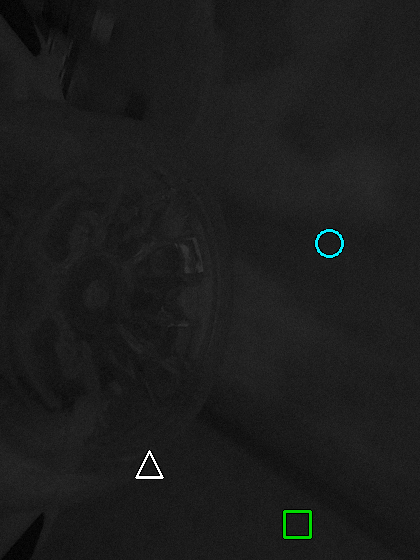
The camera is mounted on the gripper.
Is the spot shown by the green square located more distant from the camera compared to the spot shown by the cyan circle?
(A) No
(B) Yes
B

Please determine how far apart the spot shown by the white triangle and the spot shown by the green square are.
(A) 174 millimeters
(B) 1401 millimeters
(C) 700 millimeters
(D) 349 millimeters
D

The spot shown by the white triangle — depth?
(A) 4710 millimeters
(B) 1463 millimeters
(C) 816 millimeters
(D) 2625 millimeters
C

